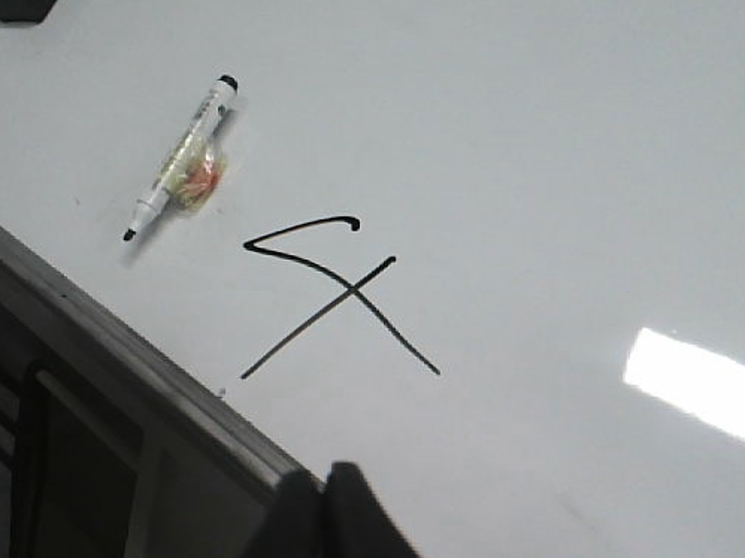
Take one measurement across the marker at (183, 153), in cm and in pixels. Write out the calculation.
Real size ≈ 12.9 cm
Opposite edges: (127, 240), (232, 79)
Size in pixels = √((232 − 127)² + (240 − 79)²) = 192 px
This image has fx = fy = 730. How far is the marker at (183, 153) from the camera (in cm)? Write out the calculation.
Depth = focal length × real size ÷ size in pixels = 730 × 12.9 ÷ 192 = 49.0 cm
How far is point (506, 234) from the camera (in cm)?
38.9
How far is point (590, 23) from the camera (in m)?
0.439
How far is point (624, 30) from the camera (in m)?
0.427
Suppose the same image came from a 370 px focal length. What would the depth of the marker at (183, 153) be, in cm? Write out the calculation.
Depth = focal length × real size ÷ size in pixels = 370 × 12.9 ÷ 192 = 24.9 cm
